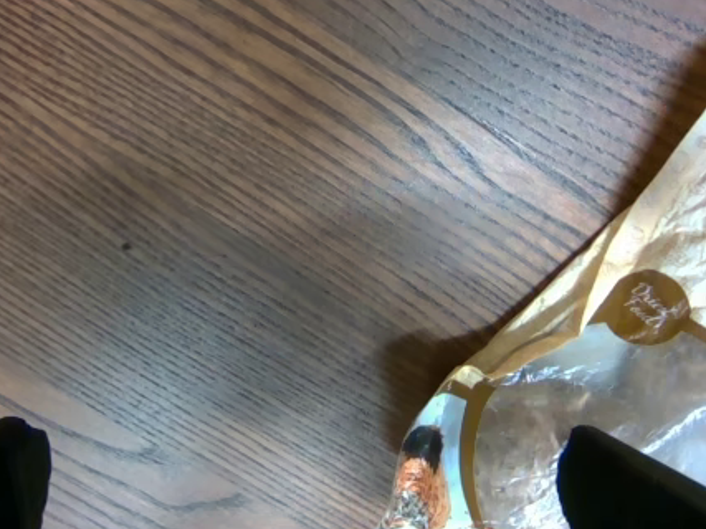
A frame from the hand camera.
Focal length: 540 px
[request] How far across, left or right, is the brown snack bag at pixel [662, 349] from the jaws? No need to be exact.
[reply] That's 4 in right.
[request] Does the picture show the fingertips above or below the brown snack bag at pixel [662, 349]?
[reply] In the picture, the fingertips are below the brown snack bag at pixel [662, 349].
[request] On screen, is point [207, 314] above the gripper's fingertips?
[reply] Yes.
